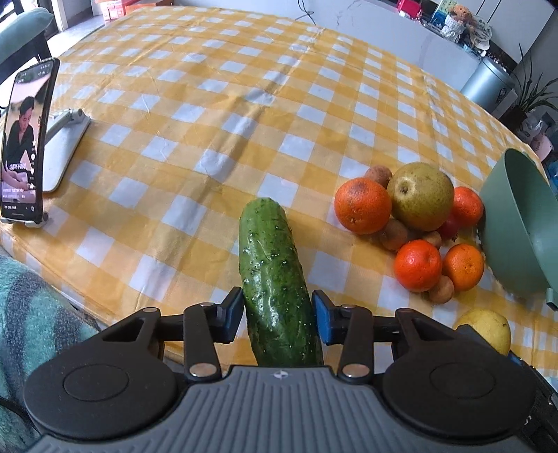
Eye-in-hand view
**Which is farther from the spot the photo was taken from, the surface at <462, 129> or the surface at <310, 336>?**
surface at <462, 129>

**Which is farther from the spot the photo was taken from, the surface at <363, 270> or the surface at <451, 82>?**
surface at <451, 82>

**Which is farther from the spot the photo was taken from, the surface at <394, 52> or the surface at <207, 354>?**
surface at <394, 52>

**Distance of the surface at <195, 40> from the lens? I need it in m. Leave out the unit.**
0.318

